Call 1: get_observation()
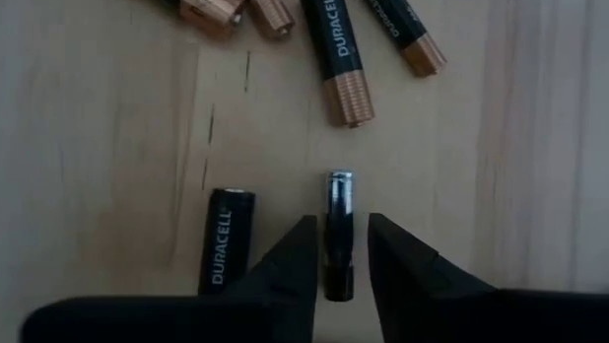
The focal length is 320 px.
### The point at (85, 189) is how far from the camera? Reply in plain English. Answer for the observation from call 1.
It's 96mm away.

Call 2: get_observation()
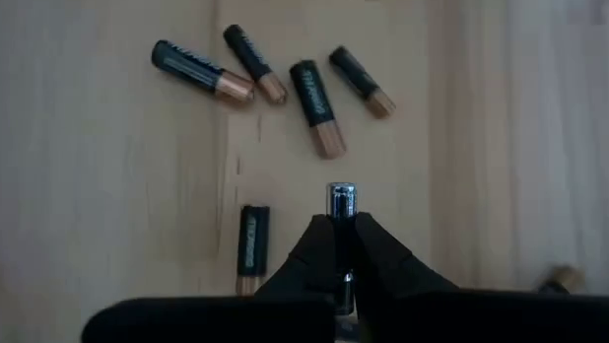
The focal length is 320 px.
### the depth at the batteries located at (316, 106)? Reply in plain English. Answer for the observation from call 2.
It's about 154mm away.

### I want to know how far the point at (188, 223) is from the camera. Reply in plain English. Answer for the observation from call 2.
154mm from the camera.

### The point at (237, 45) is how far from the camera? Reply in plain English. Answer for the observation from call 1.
106mm, roughly.

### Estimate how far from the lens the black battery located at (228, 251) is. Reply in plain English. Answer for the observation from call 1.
Roughly 94mm from the viewpoint.

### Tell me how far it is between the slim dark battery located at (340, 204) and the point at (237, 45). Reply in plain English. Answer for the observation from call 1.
roughly 62mm

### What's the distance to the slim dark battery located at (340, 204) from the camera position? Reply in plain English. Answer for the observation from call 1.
Approximately 105mm.

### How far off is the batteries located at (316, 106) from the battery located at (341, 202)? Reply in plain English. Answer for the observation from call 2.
69mm or so.

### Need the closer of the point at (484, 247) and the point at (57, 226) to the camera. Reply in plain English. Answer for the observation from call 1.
The closer one is the point at (57, 226).

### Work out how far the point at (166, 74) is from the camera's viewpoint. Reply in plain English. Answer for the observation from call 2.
Somewhere near 158mm.

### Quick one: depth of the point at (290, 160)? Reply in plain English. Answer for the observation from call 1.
109mm.

